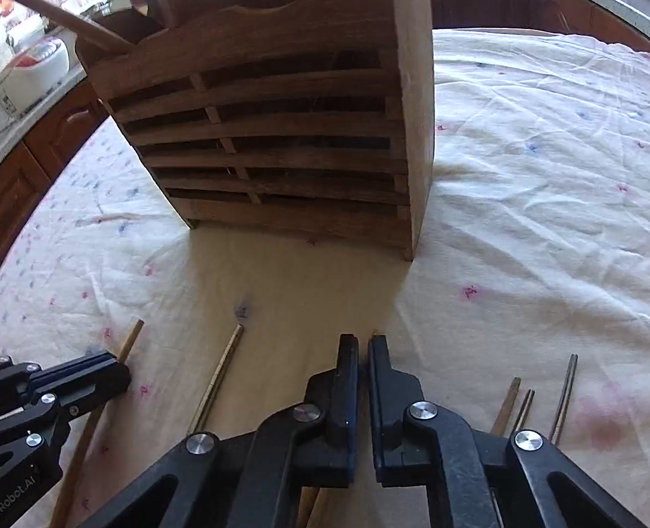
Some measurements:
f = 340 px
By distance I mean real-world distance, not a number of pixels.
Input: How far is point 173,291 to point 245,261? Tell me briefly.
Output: Close to 0.044 m.
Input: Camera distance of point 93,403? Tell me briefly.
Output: The depth is 0.119 m.
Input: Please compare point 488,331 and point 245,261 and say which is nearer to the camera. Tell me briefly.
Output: It looks like point 488,331 is nearer.
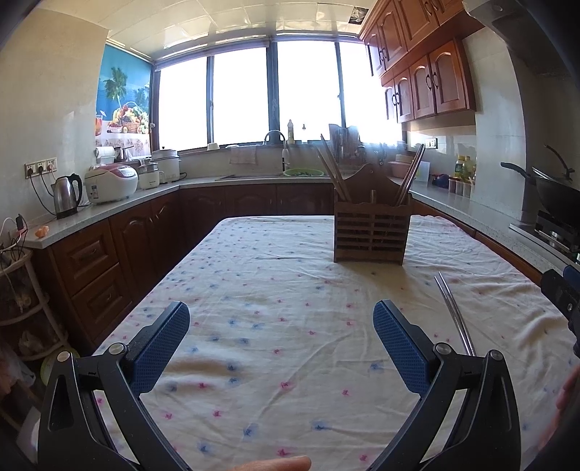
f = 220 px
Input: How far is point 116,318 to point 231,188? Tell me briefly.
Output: Close to 1.070 m.
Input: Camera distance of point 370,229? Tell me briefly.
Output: The depth is 0.380 m.
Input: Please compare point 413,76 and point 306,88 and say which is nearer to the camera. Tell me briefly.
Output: It looks like point 413,76 is nearer.
